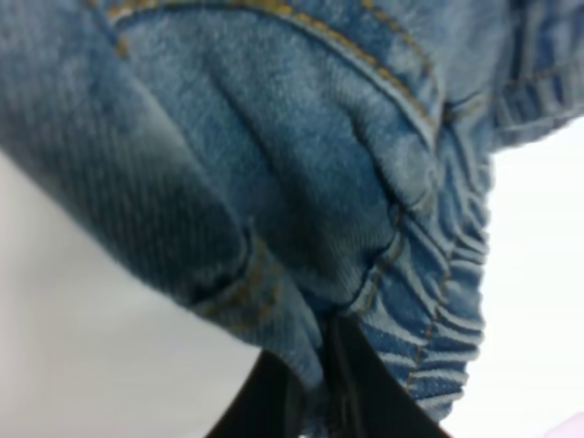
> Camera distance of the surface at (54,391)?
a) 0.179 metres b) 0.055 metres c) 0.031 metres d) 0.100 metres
a)
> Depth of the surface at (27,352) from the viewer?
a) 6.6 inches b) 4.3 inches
a)
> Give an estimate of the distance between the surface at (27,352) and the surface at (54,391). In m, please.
0.019 metres
